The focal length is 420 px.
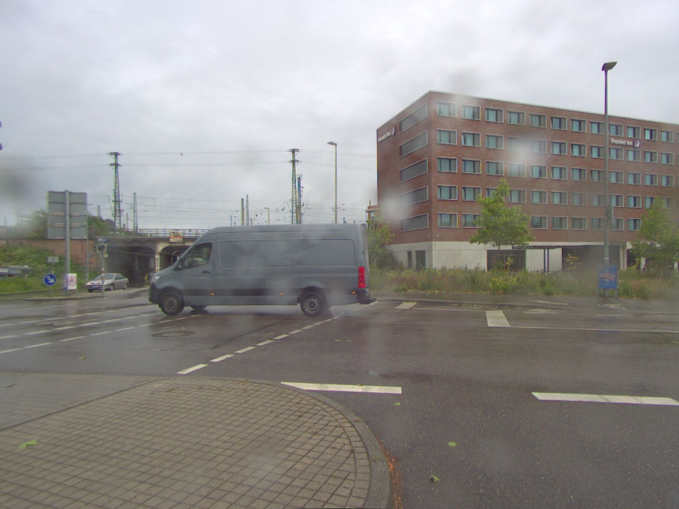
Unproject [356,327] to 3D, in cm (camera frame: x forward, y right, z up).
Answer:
(1177, 49, -197)

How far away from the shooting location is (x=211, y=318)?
12228 mm

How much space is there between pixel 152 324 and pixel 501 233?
20937 millimetres

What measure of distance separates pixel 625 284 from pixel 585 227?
4291 centimetres

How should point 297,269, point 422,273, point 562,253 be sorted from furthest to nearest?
point 562,253, point 422,273, point 297,269

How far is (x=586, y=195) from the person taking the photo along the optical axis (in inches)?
2124

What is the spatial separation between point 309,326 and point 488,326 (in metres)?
5.06

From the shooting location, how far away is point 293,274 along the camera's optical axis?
12.0m

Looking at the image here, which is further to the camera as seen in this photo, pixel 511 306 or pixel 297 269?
pixel 511 306

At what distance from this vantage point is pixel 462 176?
47.7m

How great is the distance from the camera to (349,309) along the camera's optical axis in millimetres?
11804

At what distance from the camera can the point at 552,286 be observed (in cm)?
1739

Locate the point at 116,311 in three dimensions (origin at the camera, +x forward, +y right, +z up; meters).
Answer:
(11.51, -6.13, -1.52)

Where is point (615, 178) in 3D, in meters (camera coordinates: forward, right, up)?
(55.52, 36.86, 9.71)

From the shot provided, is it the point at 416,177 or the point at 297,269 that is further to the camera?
the point at 416,177

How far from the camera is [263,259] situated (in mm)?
12173

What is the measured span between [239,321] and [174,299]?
210 cm

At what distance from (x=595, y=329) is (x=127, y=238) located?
166 feet

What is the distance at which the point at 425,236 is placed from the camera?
4744 centimetres

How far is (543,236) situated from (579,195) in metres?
8.12

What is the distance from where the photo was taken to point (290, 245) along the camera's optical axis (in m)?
12.1

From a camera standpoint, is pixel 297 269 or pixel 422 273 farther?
pixel 422 273

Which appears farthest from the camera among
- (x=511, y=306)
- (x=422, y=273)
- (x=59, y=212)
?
(x=59, y=212)
